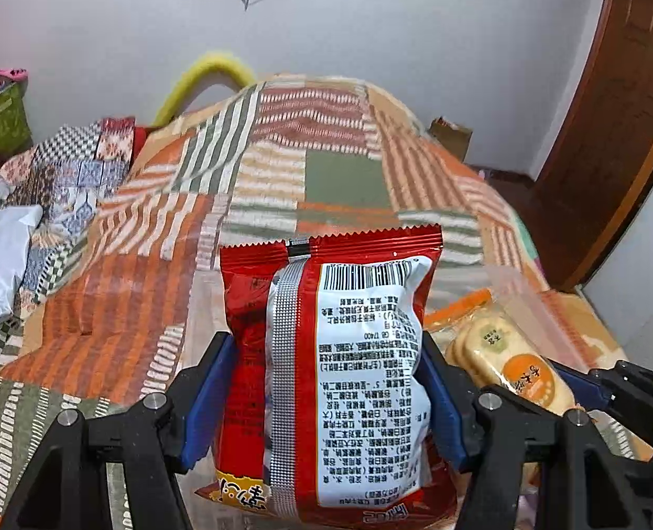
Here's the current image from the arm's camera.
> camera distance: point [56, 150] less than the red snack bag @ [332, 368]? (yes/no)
no
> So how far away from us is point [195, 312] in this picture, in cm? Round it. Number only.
25
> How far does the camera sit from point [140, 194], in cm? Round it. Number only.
36
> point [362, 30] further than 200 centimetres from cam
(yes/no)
no
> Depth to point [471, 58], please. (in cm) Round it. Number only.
130
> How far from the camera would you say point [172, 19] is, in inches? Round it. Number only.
36
